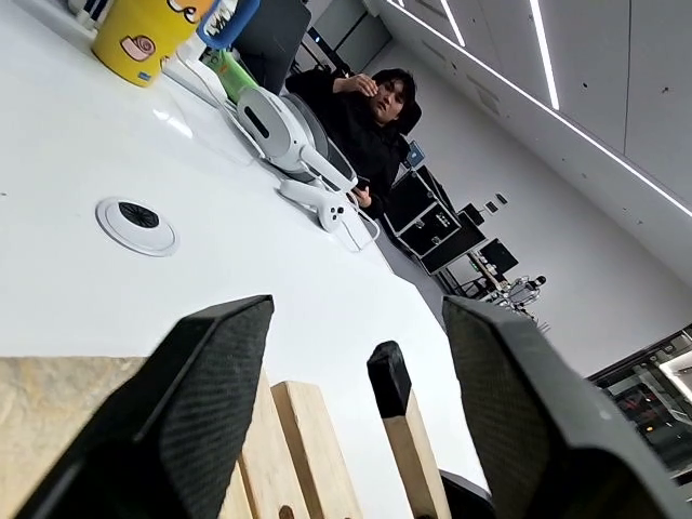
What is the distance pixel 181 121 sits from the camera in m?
0.425

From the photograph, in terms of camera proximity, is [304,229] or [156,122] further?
[304,229]

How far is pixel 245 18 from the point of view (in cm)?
43.0

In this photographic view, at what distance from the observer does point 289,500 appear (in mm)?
182

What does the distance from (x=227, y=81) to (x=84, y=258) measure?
53.4 cm

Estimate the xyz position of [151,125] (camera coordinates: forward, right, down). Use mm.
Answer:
(361, -221, -173)

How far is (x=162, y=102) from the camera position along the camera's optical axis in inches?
16.48

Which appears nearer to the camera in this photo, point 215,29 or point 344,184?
point 215,29

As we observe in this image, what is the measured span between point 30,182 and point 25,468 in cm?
18.5

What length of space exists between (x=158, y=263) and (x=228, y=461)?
0.699 ft

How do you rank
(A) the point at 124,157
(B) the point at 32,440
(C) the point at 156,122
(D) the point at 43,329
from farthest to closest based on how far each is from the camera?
1. (C) the point at 156,122
2. (A) the point at 124,157
3. (D) the point at 43,329
4. (B) the point at 32,440

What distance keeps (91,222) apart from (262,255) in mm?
160

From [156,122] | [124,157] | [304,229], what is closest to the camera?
[124,157]

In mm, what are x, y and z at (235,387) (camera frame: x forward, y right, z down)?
(77, -28, 25)

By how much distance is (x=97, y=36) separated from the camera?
1.197ft

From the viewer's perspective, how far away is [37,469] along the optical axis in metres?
0.112

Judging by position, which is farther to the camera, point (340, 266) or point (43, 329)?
point (340, 266)

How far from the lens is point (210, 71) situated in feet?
1.861

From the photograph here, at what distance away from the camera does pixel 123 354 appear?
18.3cm

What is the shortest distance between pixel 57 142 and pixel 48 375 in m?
0.207

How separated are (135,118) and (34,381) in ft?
1.066

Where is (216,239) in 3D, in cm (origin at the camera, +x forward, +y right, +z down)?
(31.6, -13.1, -4.2)

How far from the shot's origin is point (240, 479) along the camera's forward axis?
0.166 metres
